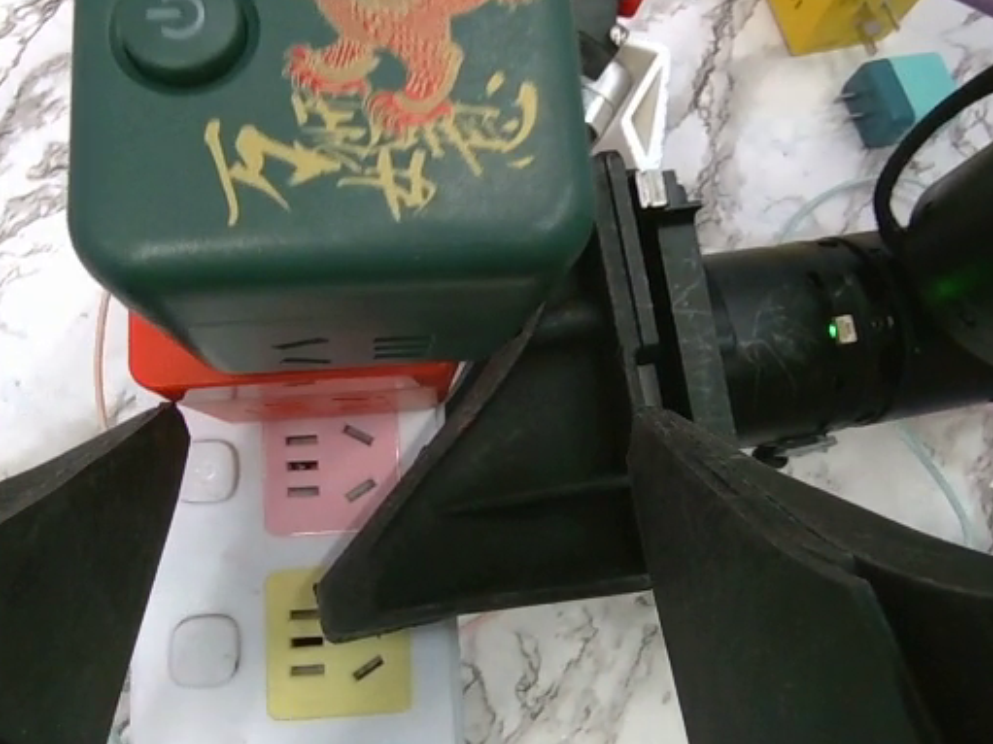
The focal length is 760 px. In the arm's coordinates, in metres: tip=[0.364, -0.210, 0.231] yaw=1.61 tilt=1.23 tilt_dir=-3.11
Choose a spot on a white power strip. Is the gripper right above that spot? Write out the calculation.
White power strip: pixel (245, 704)
Going straight down, the gripper lands at: (409, 429)
Error right in the picture ≈ -0.039 m
Error up in the picture ≈ -0.055 m
Picture right, in the arm's axes = (cos(yaw), sin(yaw)) = (cos(1.61), sin(1.61)) = (-0.039, 0.999)
Picture up, in the arm's axes = (-sin(yaw), cos(yaw)) = (-0.999, -0.039)
Move = error right · picture right + error up · picture up = -0.039 · (-0.039, 0.999) + (-0.055) · (-0.999, -0.039) = (0.056, -0.037) m
Target = tip + move = (0.364, -0.210) + (0.056, -0.037) = (0.420, -0.247) m
Distance to move = √(0.056² + (-0.037)²) = 0.067 m
Lined up (within 0.02 m)? 0.067 ≥ 0.02, so no
